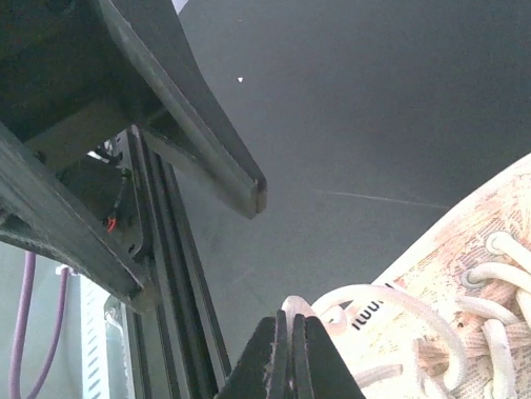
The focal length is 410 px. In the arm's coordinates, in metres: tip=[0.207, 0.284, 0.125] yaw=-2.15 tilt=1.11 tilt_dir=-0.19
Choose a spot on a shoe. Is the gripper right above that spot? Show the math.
Shoe: pixel (483, 340)
Spot straight below the gripper: (388, 362)
Gap right in the picture: about 0.028 m
Gap up in the picture: about 0.005 m
Picture right, in the arm's axes = (cos(yaw), sin(yaw)) = (cos(-2.15), sin(-2.15)) = (-0.547, -0.837)
Picture up, in the arm's axes = (-sin(yaw), cos(yaw)) = (0.837, -0.547)
Move = gap right * picture right + gap up * picture up = 0.028 * (-0.547, -0.837) + 0.005 * (0.837, -0.547) = (-0.011, -0.026) m
Target = tip + move = (0.207, 0.284) + (-0.011, -0.026) = (0.196, 0.258) m
Length of the move = sqrt((-0.011)^2 + (-0.026)^2) = 0.028 m
Lined up (within 0.02 m)? 0.028 >= 0.02, so no
